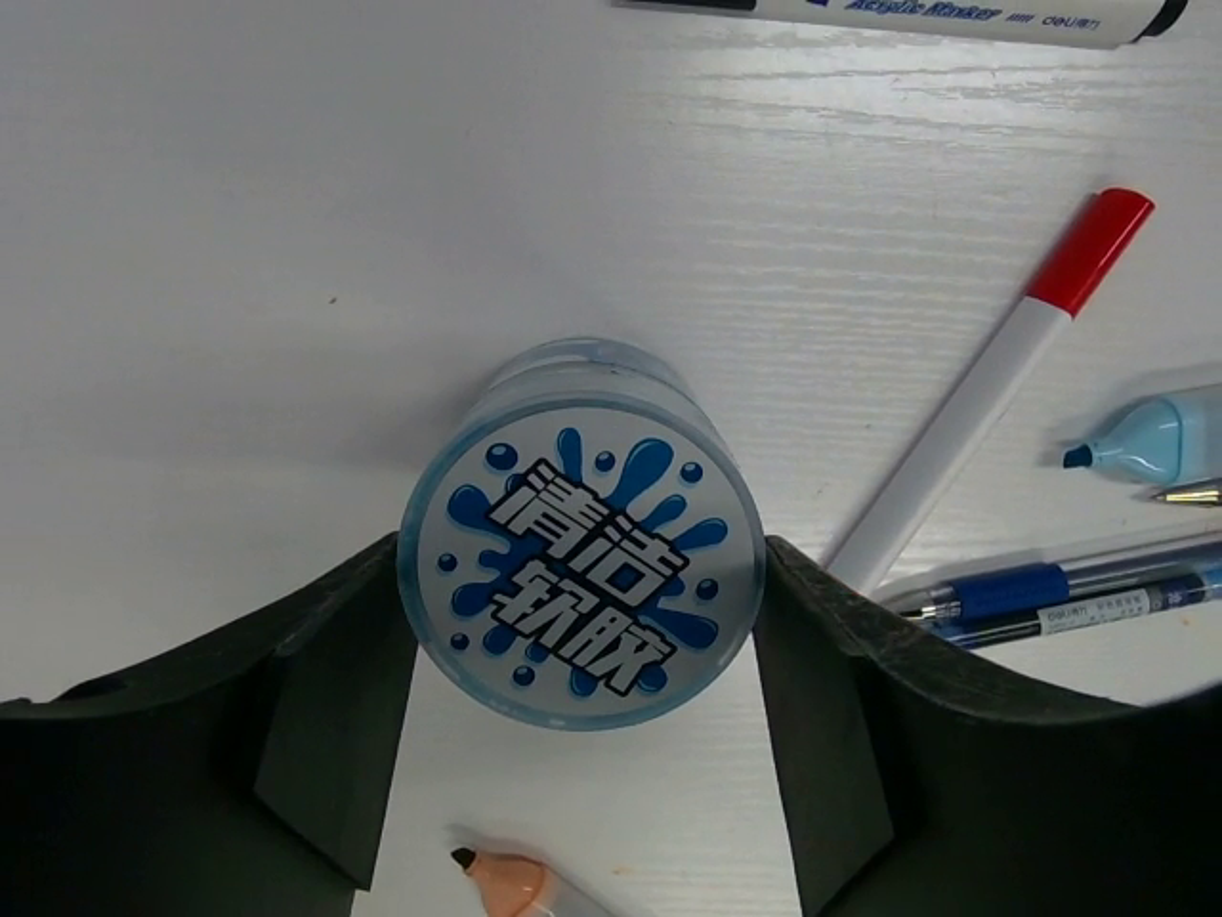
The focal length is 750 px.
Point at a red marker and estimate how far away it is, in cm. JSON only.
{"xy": [1096, 239], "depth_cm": 17.5}
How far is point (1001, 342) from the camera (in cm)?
18.6
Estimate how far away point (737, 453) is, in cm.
19.4
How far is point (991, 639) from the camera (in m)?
0.203
